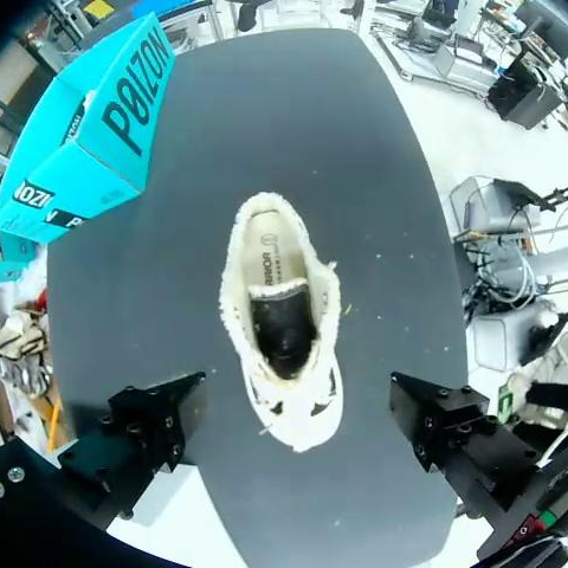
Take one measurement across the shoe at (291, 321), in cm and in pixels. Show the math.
True size ≈ 8.2 cm
Endpoints: (224, 323), (339, 320)
Apparent size = √((339 - 224)² + (323 - 320)²) = 115 px
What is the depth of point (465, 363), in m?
0.26
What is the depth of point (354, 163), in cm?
28.7
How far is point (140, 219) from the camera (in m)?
0.29
